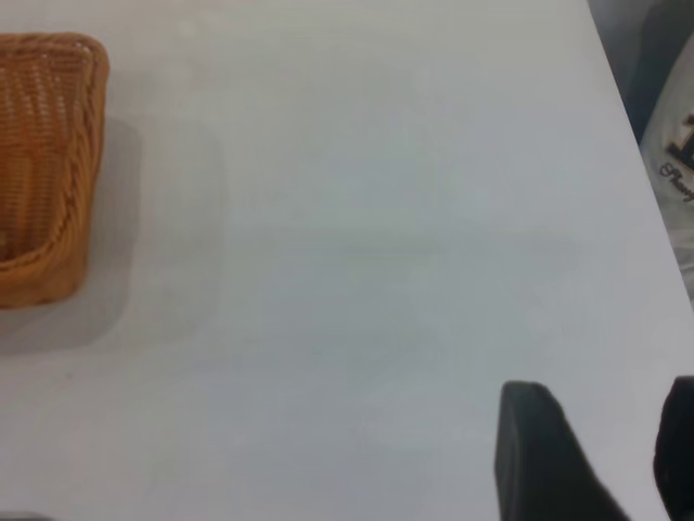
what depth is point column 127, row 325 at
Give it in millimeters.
In camera coordinates, point column 127, row 325 has a depth of 453 mm.

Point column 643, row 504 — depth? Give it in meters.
Point column 643, row 504 has a depth from the camera of 0.410 m.

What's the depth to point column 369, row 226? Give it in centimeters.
The distance from the camera to point column 369, row 226 is 50.4 cm.

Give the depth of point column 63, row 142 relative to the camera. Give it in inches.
In this image, the depth of point column 63, row 142 is roughly 20.2 in.

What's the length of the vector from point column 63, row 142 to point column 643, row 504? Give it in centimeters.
The actual distance between point column 63, row 142 and point column 643, row 504 is close to 48.0 cm.

